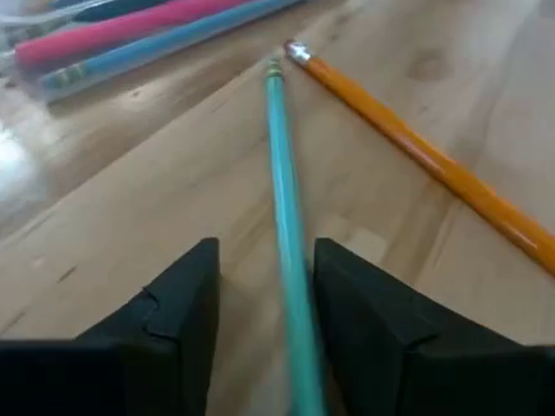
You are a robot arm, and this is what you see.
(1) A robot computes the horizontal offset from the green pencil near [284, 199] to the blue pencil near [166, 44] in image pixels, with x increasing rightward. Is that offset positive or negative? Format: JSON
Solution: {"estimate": "negative"}
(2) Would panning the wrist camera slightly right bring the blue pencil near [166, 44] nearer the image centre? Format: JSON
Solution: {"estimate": "no"}
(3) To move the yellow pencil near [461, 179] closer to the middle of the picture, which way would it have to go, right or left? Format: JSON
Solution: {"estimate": "left"}
